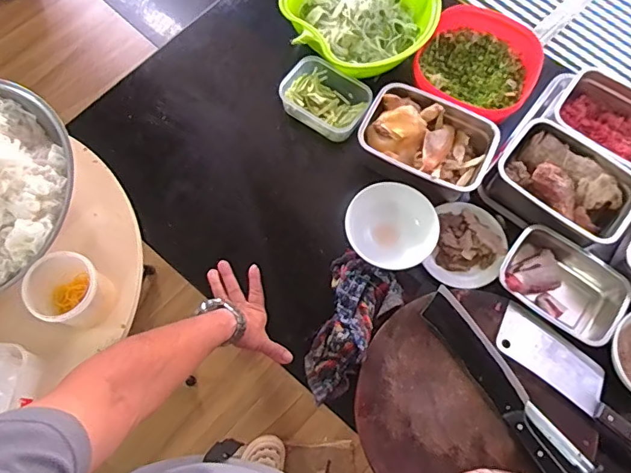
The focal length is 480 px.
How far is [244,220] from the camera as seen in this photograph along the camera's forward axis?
807 mm

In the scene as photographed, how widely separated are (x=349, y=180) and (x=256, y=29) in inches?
14.47

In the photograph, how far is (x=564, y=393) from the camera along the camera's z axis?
68.6 centimetres

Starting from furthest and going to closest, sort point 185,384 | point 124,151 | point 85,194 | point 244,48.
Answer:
point 185,384
point 244,48
point 124,151
point 85,194

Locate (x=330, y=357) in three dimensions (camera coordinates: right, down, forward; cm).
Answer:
(2.3, 18.1, 72.2)

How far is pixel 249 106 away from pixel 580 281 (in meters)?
0.647

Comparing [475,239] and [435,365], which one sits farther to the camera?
[475,239]

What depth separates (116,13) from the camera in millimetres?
1725

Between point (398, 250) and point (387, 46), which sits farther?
point (387, 46)

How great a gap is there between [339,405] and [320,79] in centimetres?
56.4

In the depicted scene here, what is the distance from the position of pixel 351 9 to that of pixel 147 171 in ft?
1.522

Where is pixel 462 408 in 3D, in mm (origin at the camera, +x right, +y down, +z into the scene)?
(207, 243, 684)

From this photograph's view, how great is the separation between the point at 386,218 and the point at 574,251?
1.030ft

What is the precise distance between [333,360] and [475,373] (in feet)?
0.672

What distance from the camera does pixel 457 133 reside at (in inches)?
32.62

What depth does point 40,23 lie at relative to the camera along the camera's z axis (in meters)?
1.654

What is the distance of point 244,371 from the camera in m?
1.329

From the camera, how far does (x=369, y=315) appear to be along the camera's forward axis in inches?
28.68

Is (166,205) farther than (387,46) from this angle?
No

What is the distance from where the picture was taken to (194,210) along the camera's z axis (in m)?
0.815

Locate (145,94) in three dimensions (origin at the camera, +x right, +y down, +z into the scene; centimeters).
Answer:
(-30.9, -25.8, 87.9)

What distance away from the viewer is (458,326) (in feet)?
2.359

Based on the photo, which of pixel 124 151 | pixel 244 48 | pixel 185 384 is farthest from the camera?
pixel 185 384
